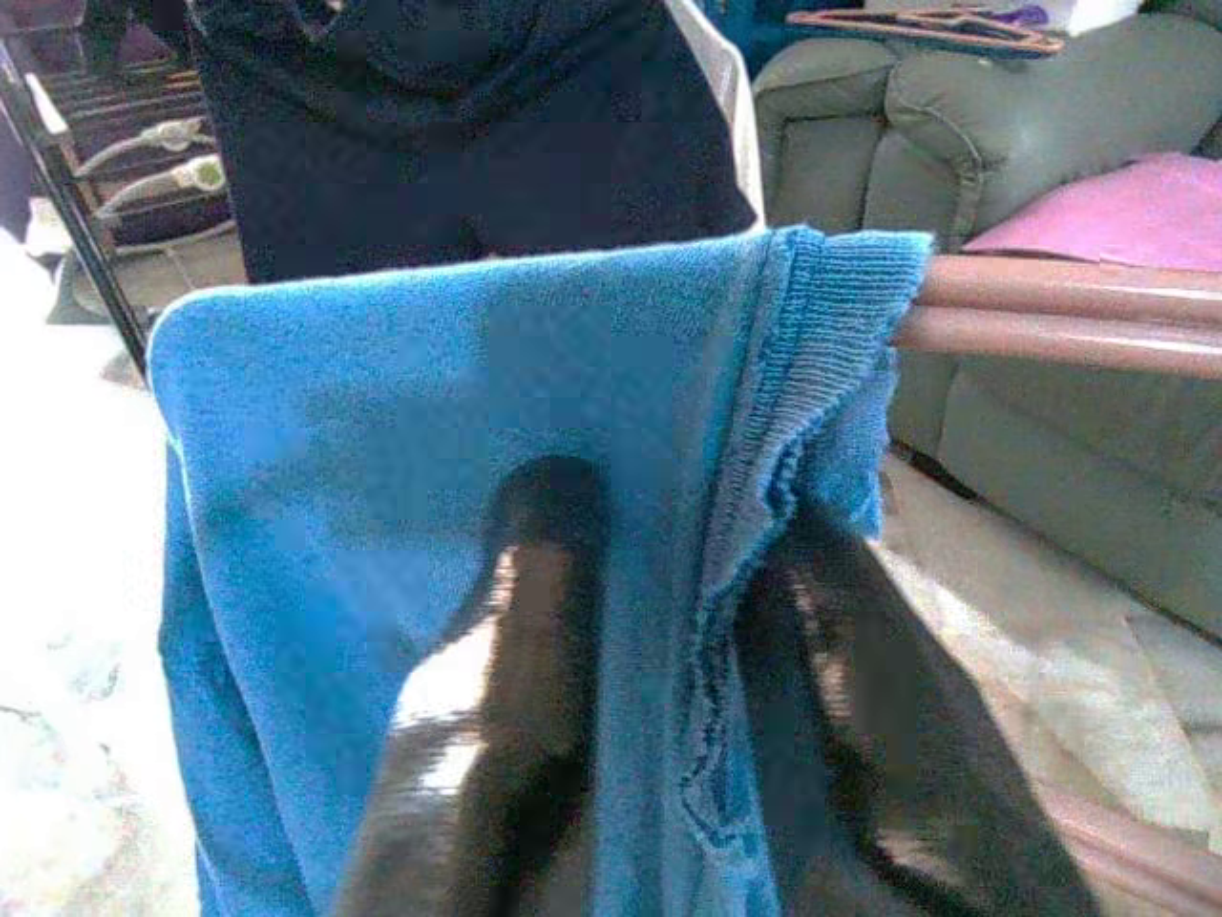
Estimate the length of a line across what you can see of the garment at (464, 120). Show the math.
Physical size ≈ 41.5 cm
Edges: (220, 141), (712, 99)
Size in pixels = √((712 - 220)² + (141 - 99)²) = 494 px
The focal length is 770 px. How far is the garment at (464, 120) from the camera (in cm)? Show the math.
Distance from the camera = focal length · physical size / size in pixels = 770 · 41.5 / 494 = 64.7 cm
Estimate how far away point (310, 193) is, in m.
0.65
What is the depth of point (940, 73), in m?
0.91
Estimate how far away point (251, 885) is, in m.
0.15
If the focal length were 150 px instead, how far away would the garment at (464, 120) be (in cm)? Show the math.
Distance from the camera = focal length · physical size / size in pixels = 150 · 41.5 / 494 = 12.6 cm
